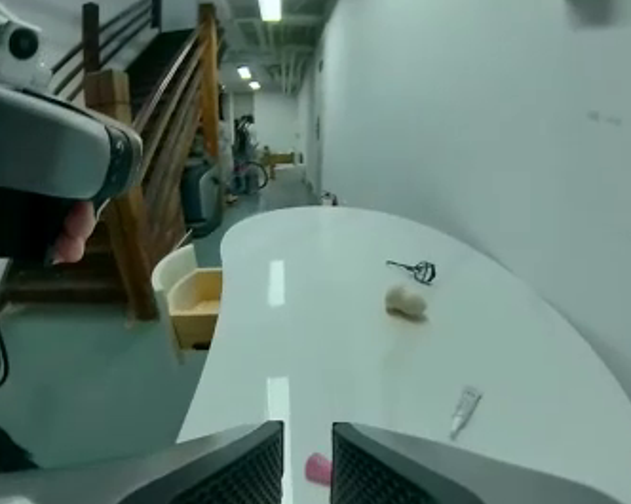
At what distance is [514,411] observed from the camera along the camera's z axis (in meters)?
0.225

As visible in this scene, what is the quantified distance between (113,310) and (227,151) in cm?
259.1

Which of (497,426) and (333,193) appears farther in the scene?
(333,193)

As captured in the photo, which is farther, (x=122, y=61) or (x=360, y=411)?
(x=122, y=61)

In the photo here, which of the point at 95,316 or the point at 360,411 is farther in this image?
the point at 95,316

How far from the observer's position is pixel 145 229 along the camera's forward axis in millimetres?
1386

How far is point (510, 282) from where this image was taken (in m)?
0.474

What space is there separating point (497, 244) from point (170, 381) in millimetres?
1306

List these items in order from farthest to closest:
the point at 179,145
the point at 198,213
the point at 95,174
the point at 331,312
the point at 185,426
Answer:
the point at 198,213
the point at 179,145
the point at 331,312
the point at 185,426
the point at 95,174

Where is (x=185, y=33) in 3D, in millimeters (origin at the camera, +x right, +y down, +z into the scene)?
(-1938, -3371, 3666)

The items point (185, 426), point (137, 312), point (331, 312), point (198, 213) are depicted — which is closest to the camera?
point (185, 426)

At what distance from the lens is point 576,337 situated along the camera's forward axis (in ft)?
1.068

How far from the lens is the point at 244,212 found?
336.4 centimetres

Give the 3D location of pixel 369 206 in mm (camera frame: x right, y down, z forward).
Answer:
(287, -246, 1517)

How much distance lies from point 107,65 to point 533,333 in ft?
14.616

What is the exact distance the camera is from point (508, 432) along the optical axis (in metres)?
0.204

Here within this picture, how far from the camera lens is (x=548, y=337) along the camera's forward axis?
0.329 metres

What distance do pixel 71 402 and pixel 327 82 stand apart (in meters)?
3.275

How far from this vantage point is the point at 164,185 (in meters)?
1.929

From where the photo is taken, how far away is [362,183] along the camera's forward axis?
5.453 feet

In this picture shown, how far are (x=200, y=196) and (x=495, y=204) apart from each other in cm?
241.9

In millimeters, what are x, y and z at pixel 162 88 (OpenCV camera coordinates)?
(-971, -1074, 1625)

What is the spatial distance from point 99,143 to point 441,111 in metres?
0.903
